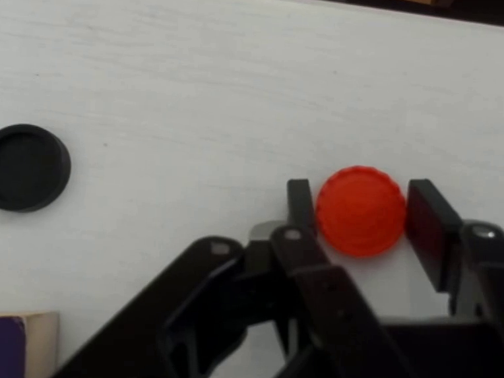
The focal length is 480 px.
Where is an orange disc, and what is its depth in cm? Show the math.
Position in the image: (361, 204)
Edges: (360, 166), (360, 256)
Size in the image = 256 − 166 = 90 px
True size ≈ 3.1 cm
Depth = focal length × true size ÷ size in the image = 480 × 3.1 ÷ 90 = 16.5 cm
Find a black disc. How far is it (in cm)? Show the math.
Position in the image: (21, 165)
Edges: (21, 124), (21, 211)
Size in the image = 211 − 124 = 87 px
True size ≈ 3.1 cm
Depth = focal length × true size ÷ size in the image = 480 × 3.1 ÷ 87 = 17.1 cm
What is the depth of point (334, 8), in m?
0.19
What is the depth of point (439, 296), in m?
0.17
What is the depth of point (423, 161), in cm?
18.0
